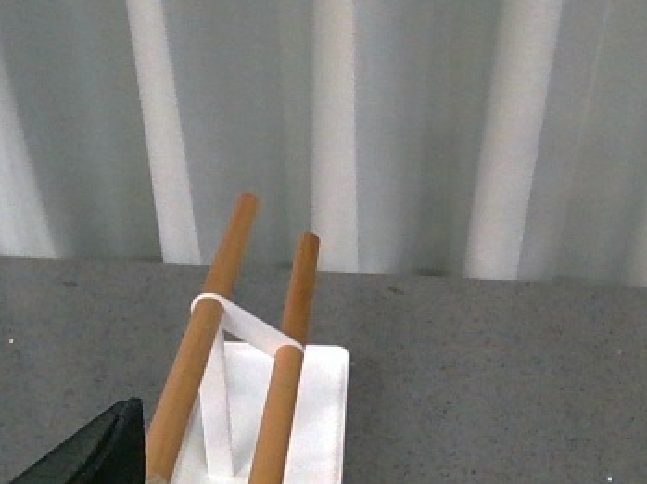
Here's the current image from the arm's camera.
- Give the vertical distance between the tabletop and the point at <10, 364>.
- 0 millimeters.
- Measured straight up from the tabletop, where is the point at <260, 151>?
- 100 millimeters.
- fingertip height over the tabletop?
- 282 millimeters.
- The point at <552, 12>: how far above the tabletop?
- 243 millimeters.
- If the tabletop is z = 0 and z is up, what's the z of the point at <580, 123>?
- 151 millimeters.
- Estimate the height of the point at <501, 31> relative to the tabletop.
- 223 millimeters.
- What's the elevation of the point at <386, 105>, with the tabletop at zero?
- 162 millimeters.
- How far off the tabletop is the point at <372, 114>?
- 156 millimeters.
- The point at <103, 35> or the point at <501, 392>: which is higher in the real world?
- The point at <103, 35>.
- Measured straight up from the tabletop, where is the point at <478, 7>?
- 237 millimeters.
